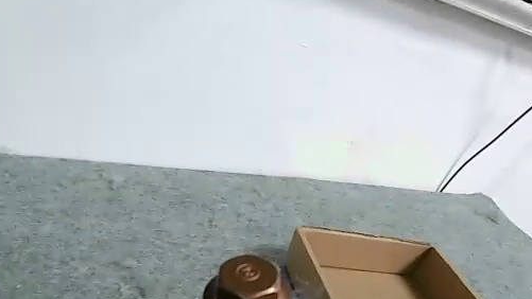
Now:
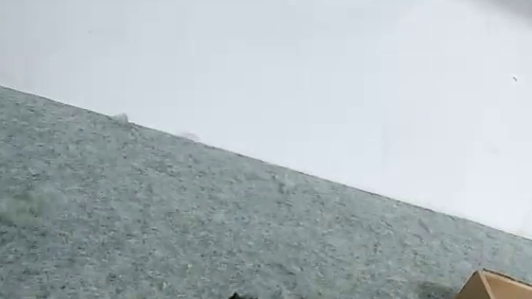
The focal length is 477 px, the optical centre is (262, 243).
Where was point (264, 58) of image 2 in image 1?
[59, 60]
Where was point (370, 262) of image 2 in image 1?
[206, 238]
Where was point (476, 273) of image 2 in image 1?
[296, 230]
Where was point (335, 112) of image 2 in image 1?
[147, 102]
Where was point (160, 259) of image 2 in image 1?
out of view
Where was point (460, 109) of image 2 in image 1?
[263, 81]
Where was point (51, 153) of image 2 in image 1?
out of view
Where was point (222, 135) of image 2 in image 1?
[37, 142]
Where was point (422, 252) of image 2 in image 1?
[256, 218]
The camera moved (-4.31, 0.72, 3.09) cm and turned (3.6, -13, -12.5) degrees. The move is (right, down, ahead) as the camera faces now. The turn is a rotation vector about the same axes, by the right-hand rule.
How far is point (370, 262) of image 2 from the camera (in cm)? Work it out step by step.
Same point in image 1: (206, 238)
Lens distortion: small
Without the rotation = (206, 238) rotated by (-3.6, 13, 12.5) degrees = (313, 268)
Disparity in x = 313 - 370 = -57 px
Pixels from centre = 313 - 262 = 51 px
Depth = (focal length × move right - pixels from centre × move ahead) / disparity = (477 × (-4.31) - 51 × 3.09) / (-57) = (-2055.87 - 157.59) / (-57) = -2213.46 / (-57) = 38.8 cm
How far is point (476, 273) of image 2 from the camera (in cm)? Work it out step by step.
Same point in image 1: (296, 230)
Lens distortion: small
Without the rotation = (296, 230) rotated by (-3.6, 13, 12.5) degrees = (407, 280)
Disparity in x = 407 - 476 = -69 px
Pixels from centre = 407 - 262 = 145 px
Depth = (focal length × move right - pixels from centre × move ahead) / disparity = (477 × (-4.31) - 145 × 3.09) / (-69) = (-2055.87 - 448.05) / (-69) = -2503.92 / (-69) = 36.3 cm
